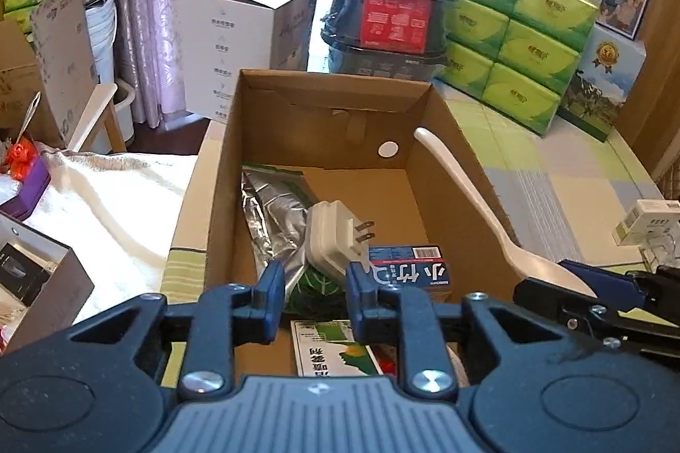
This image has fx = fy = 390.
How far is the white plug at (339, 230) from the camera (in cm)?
34.4
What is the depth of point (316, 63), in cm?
62.9
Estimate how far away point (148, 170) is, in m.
0.82
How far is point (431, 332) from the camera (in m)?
0.08
